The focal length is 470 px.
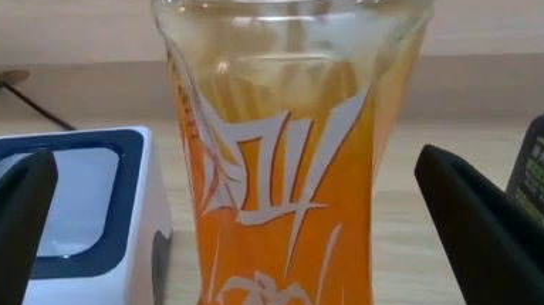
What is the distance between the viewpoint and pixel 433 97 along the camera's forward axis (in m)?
0.399

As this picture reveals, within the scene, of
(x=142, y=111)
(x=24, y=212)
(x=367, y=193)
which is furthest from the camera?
(x=142, y=111)

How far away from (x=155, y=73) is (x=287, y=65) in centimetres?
39.4

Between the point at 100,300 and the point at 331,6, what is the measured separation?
125 mm

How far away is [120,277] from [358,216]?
88 millimetres

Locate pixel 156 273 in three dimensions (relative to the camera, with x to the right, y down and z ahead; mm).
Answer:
(-54, 57, 212)

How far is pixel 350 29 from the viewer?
3.82 inches

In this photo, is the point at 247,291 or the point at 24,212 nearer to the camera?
the point at 24,212

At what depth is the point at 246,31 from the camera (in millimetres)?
95

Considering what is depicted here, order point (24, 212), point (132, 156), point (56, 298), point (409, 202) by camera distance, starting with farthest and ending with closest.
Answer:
1. point (409, 202)
2. point (132, 156)
3. point (56, 298)
4. point (24, 212)

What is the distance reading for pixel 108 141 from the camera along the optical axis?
0.224 m

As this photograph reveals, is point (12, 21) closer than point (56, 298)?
No

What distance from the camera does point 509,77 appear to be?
1.396 feet

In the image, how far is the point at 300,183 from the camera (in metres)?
0.114

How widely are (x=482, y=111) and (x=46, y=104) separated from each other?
0.371 m

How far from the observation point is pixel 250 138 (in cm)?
10.6

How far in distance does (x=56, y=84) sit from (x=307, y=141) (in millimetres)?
428

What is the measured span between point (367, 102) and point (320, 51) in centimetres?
1.7

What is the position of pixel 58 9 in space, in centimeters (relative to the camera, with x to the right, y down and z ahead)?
(-22.5, -15.3, 47.7)

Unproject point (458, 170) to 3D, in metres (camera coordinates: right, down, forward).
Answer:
(0.043, 0.005, 0.117)

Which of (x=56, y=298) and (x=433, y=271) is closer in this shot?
(x=56, y=298)

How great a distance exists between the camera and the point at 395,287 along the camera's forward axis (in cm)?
23.3

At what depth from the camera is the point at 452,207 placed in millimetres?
113
